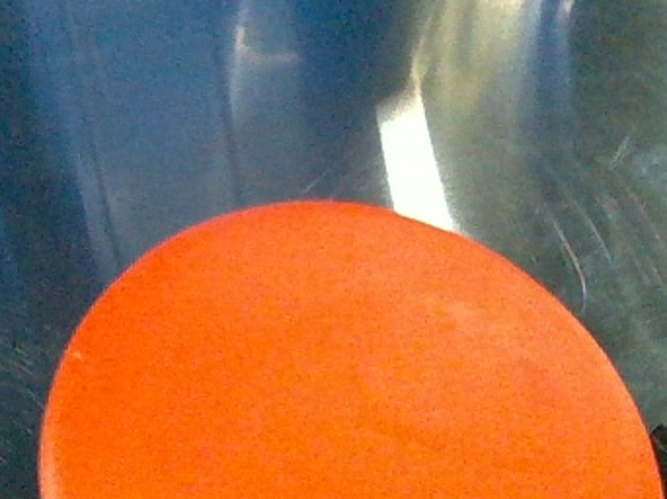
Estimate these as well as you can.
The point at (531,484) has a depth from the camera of 6.4 centimeters.
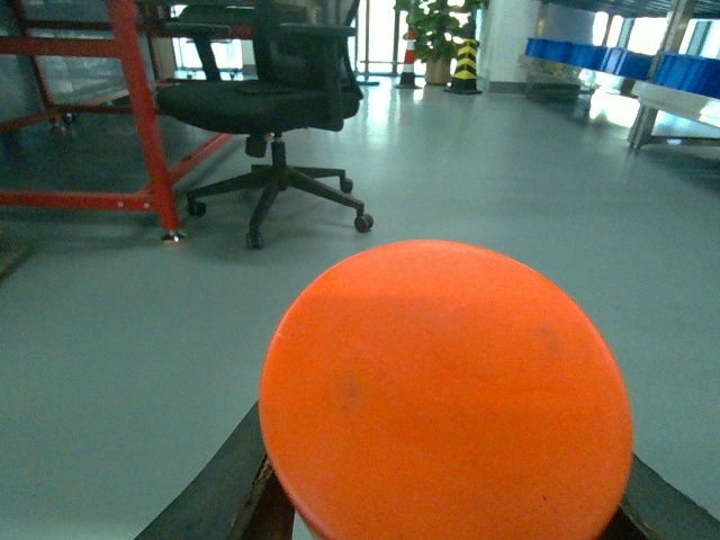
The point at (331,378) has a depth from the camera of 6.2 centimeters.
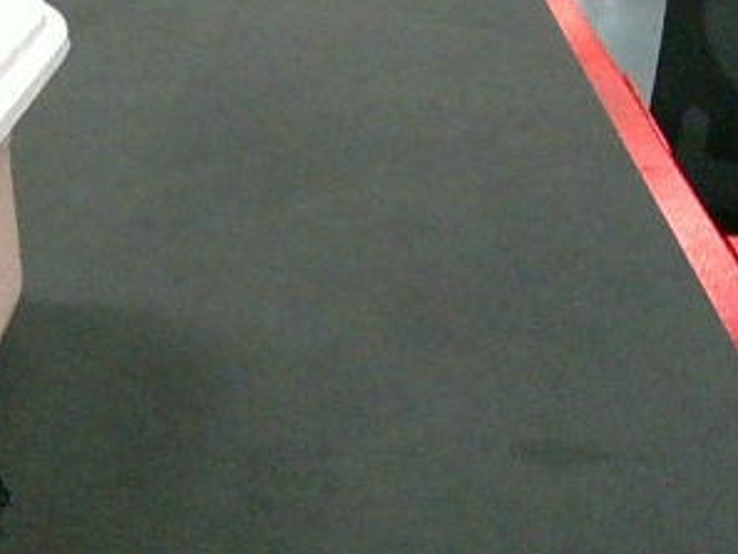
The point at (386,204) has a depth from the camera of 62.7 centimeters.
